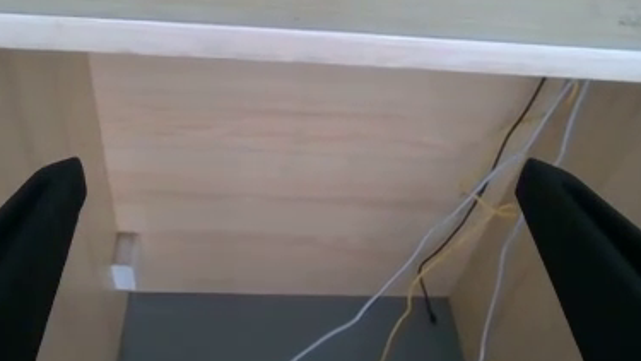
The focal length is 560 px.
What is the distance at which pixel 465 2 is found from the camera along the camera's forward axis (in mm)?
341

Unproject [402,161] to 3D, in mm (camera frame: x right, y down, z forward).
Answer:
(146, -30, 1051)

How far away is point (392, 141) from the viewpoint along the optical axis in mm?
1015

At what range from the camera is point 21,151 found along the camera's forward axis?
0.583m

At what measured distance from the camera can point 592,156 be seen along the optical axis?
0.906 m

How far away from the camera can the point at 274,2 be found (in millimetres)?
313

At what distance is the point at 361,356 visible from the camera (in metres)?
1.235

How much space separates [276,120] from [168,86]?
184mm

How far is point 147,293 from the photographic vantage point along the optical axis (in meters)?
1.259

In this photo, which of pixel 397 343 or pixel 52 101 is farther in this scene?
pixel 397 343

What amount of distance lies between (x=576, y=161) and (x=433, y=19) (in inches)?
27.69

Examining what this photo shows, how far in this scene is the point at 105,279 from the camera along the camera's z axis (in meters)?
1.017

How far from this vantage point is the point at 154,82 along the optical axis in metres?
0.877

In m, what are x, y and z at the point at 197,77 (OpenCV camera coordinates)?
(-0.188, -0.155, 0.882)

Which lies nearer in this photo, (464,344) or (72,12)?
(72,12)

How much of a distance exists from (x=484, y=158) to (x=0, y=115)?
801 millimetres

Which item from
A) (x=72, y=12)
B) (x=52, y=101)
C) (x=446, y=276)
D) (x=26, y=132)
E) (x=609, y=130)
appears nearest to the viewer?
(x=72, y=12)

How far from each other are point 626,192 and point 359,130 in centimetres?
39.7

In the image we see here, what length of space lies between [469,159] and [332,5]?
2.595ft

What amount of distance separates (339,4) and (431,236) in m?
0.942

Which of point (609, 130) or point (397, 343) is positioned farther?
point (397, 343)

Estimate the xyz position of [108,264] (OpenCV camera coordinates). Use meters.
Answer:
(-0.388, 0.156, 1.028)

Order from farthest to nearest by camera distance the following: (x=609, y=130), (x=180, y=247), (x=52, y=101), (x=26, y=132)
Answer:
(x=180, y=247), (x=609, y=130), (x=52, y=101), (x=26, y=132)
